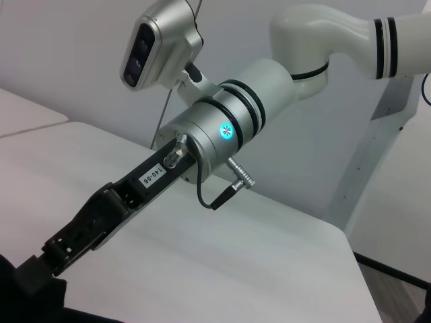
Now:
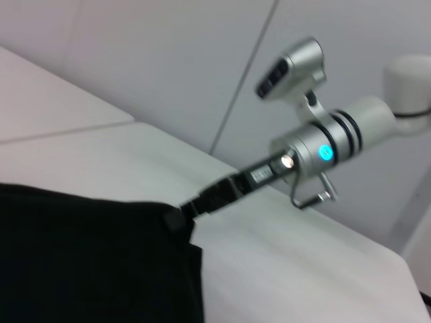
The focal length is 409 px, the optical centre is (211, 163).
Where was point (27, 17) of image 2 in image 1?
out of view
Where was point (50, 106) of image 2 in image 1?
out of view
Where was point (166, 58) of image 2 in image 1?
[98, 56]
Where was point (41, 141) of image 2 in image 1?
out of view
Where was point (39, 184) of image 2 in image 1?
out of view
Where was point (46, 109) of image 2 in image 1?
out of view
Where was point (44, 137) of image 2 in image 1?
out of view
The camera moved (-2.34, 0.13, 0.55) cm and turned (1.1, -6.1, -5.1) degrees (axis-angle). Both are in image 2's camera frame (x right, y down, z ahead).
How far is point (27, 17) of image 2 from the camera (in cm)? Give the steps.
Same point in image 1: out of view, so can't triangulate
Estimated depth ≈ 88.7 cm
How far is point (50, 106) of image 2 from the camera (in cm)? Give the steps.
Same point in image 1: out of view, so can't triangulate
Estimated depth ≈ 69.4 cm
